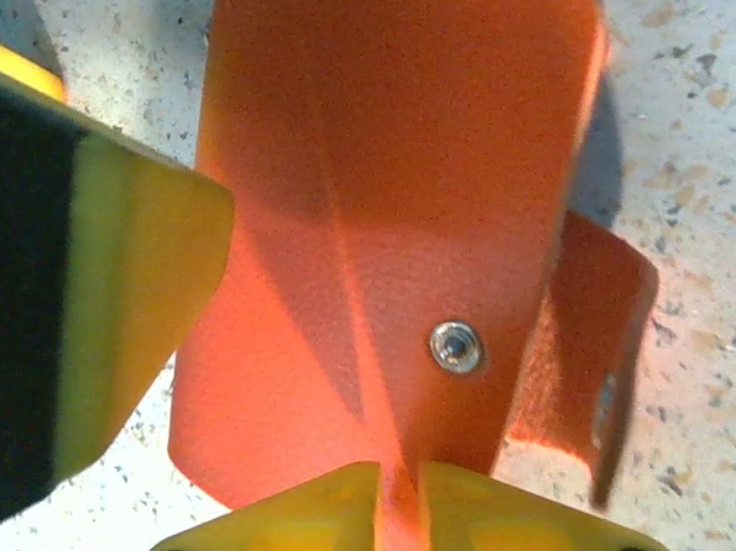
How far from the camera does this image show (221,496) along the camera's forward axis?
4.69 inches

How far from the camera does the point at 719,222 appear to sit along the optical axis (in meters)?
0.081

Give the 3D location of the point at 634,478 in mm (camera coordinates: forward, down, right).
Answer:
(92, 34, 44)

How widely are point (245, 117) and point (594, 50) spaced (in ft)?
0.190

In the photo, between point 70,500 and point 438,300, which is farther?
point 70,500

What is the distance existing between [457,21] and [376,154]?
0.072ft

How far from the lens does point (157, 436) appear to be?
0.153 meters

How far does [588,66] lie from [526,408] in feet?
0.182

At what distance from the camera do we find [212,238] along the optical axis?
2.97 inches

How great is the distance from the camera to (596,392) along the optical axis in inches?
3.63

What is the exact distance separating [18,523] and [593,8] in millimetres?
229

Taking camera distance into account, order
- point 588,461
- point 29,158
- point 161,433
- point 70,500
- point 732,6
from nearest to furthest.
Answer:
point 29,158 → point 732,6 → point 588,461 → point 161,433 → point 70,500

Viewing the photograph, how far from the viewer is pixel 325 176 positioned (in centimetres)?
9.3

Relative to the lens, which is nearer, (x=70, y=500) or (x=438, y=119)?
(x=438, y=119)

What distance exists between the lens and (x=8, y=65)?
13.9cm

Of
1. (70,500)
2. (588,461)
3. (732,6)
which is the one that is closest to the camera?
(732,6)

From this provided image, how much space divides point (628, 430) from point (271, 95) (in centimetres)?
8.1

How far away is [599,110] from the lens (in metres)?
0.086

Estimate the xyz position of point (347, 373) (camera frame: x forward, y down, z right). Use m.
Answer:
(0.098, 0.017, -0.003)

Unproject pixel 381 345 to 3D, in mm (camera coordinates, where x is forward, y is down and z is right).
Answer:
(94, 11, 2)

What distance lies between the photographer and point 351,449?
0.329 feet

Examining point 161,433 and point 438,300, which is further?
point 161,433

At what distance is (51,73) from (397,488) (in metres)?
0.131
